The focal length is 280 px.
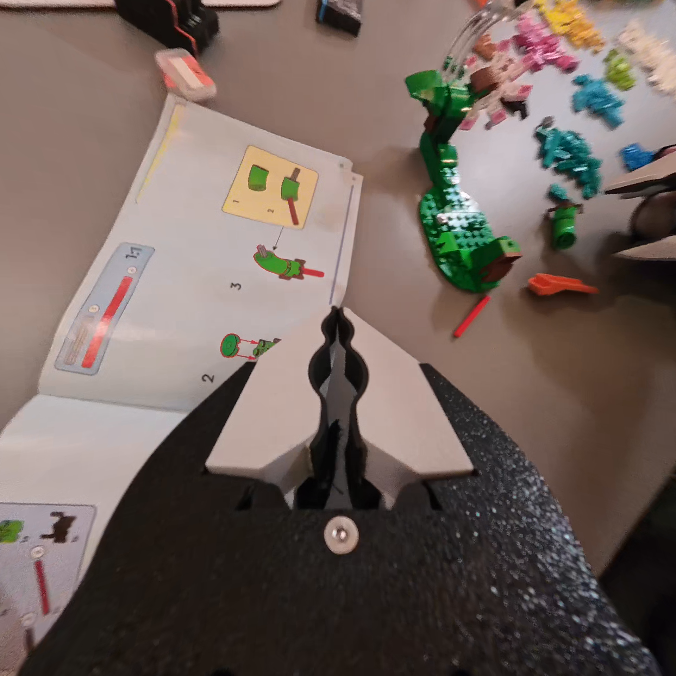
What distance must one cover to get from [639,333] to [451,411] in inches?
12.09

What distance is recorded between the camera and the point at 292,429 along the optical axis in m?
0.073

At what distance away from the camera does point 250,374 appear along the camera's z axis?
90 mm

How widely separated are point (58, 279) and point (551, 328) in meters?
0.326

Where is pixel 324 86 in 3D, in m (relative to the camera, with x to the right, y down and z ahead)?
(-0.011, -0.207, 0.234)

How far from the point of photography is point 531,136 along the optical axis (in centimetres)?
30.1

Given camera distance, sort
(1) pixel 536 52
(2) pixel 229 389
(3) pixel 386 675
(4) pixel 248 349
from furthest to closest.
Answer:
(1) pixel 536 52 > (4) pixel 248 349 > (2) pixel 229 389 > (3) pixel 386 675

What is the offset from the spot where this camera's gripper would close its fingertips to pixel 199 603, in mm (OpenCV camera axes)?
(-21, 54, -110)

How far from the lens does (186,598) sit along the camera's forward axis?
43 millimetres

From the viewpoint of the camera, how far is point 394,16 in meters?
0.292

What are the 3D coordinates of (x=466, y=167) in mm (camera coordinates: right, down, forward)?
(116, -154, 257)

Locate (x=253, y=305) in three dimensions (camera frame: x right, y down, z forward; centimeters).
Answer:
(-4.8, -1.8, 15.9)

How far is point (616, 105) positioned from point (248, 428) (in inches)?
22.57

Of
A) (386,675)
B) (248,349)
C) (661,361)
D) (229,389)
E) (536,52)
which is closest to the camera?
(386,675)

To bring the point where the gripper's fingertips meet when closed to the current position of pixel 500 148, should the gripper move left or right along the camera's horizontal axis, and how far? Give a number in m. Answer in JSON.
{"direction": "right", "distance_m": 0.160}

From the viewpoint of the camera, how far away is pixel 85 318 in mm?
134

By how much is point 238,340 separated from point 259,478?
0.322 ft

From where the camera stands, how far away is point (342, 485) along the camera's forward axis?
15.2 centimetres

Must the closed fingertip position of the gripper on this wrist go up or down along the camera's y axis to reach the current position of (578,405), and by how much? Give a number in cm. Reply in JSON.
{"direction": "down", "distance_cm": 6.6}

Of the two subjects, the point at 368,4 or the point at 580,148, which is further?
the point at 580,148

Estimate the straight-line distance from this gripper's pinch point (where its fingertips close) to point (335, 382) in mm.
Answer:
44

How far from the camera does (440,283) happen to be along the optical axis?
0.211 meters

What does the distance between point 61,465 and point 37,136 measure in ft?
0.586

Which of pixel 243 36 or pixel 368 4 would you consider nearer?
pixel 243 36

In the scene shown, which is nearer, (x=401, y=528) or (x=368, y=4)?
(x=401, y=528)

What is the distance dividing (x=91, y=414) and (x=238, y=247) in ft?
0.363

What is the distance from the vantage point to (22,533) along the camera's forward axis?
10.4cm
